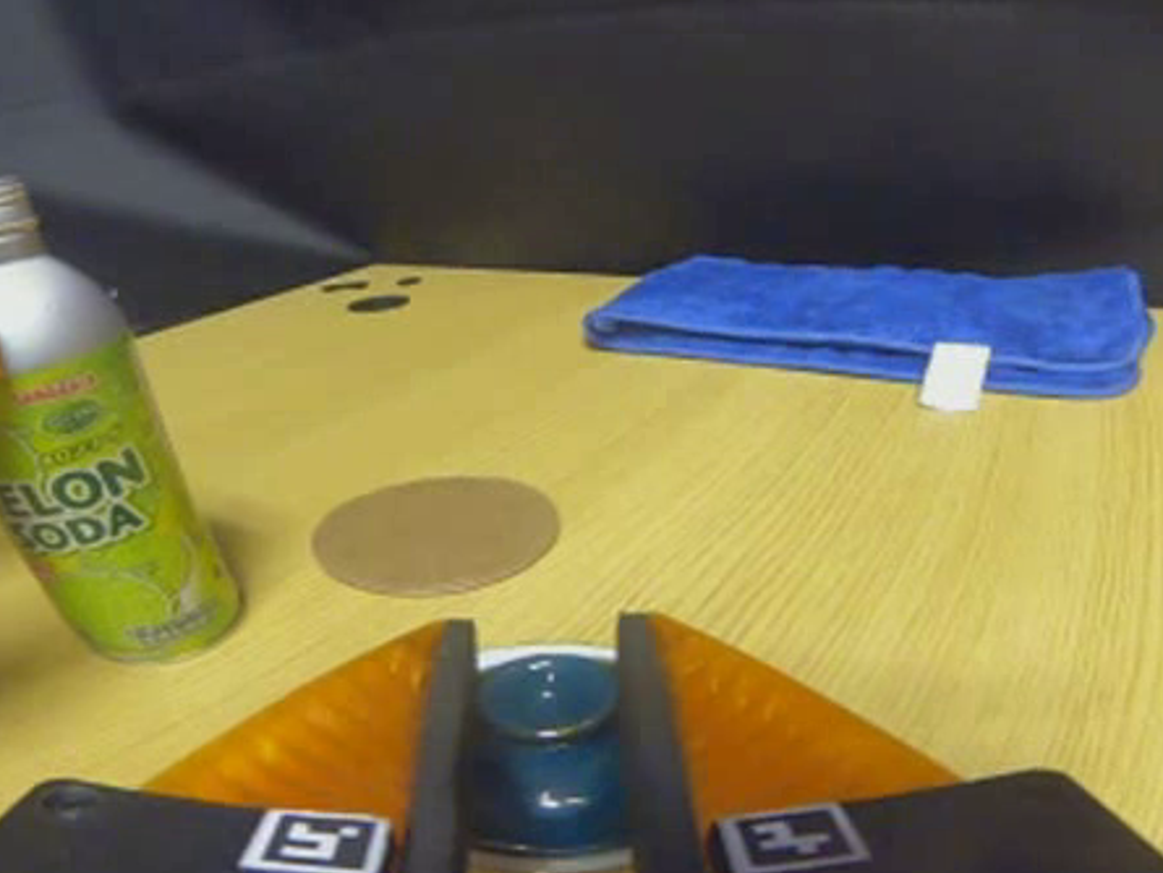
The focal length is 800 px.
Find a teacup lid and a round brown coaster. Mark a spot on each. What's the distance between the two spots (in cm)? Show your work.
Teacup lid: at (544, 714), depth ≈ 11.6 cm
Round brown coaster: at (435, 534), depth ≈ 31.4 cm
Difference in the image plane ≈ 4.4 cm
Depth difference = 31.4 - 11.6 = 19.8 cm
Straight-line distance = sqrt(difference in the image plane^2 + depth difference^2) = sqrt(4.4^2 + 19.8^2) = 20.3 cm
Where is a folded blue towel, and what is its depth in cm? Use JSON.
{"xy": [871, 320], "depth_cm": 43.6}
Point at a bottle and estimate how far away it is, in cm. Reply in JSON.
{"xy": [90, 461], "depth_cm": 19.2}
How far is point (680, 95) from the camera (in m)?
0.525
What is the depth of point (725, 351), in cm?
46.3
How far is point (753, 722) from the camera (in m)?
0.101
